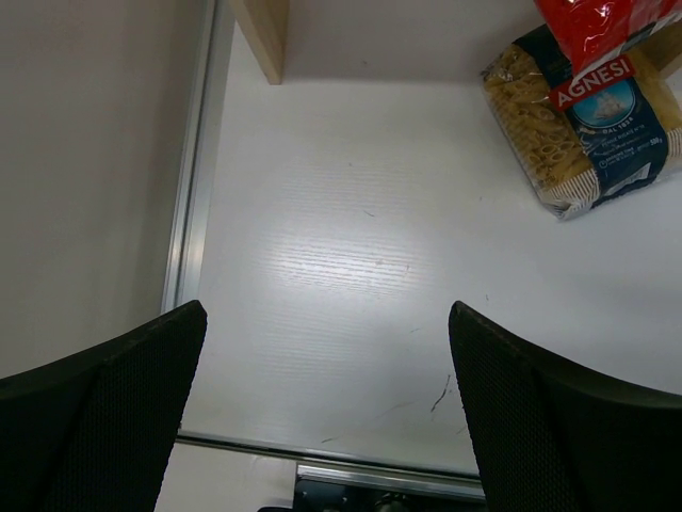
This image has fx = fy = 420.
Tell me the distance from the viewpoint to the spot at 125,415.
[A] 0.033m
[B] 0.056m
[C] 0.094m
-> C
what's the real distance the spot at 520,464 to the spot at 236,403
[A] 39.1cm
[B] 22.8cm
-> A
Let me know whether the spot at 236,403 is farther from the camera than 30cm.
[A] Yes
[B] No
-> A
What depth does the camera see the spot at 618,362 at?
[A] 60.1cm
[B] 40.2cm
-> B
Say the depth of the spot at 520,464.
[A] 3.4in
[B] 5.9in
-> A
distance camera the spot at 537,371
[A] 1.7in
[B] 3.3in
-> B
